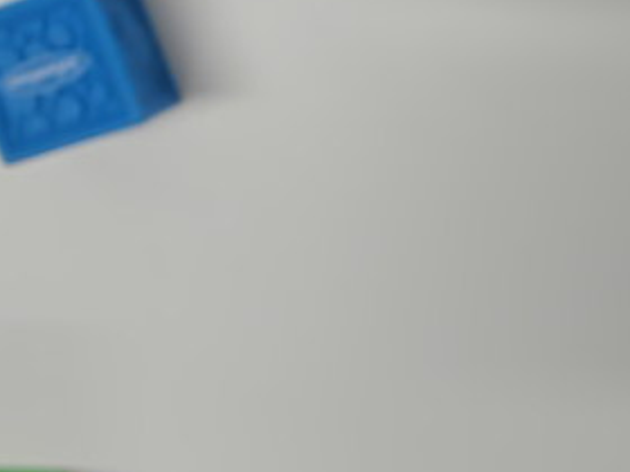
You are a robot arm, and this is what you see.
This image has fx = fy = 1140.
Q: What is the depth separation between the spot at (52, 82) and the spot at (70, 203), the farther of the two?
A) 11.7 centimetres B) 1.9 centimetres C) 3.5 centimetres D) 6.4 centimetres
A: D
Q: How far away from the viewer does the spot at (471, 407) sit?
A) 104.9 centimetres B) 21.8 centimetres C) 47.9 centimetres
A: C
Q: What depth does the camera see the spot at (190, 437) at?
A) 99.5 centimetres B) 50.1 centimetres
A: B
Q: Camera distance of the spot at (93, 327)?
A) 49.6 centimetres B) 28.4 centimetres
A: A
Q: Estimate depth: the spot at (579, 95).
A) 21.6 centimetres B) 44.0 centimetres
A: B
Q: What's the camera depth reading for the spot at (10, 214)?
A) 25.2 centimetres B) 48.9 centimetres
A: B
Q: Between the spot at (70, 203) and the spot at (190, 437), how far is it?
A) 3.3 centimetres B) 11.1 centimetres C) 20.2 centimetres D) 6.1 centimetres
A: B
